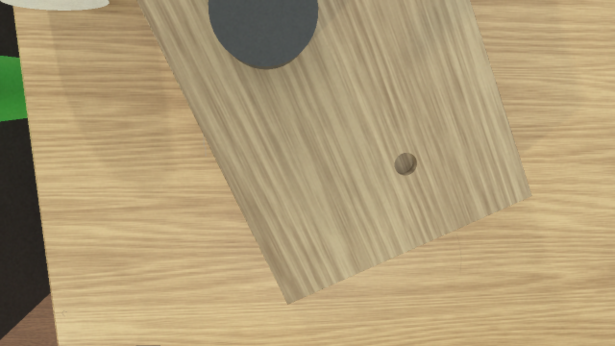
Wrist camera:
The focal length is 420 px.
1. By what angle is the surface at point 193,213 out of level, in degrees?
0
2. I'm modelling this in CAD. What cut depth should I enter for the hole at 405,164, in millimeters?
7
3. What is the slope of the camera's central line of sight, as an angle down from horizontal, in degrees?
77
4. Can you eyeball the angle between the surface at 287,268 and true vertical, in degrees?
90
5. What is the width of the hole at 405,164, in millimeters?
13
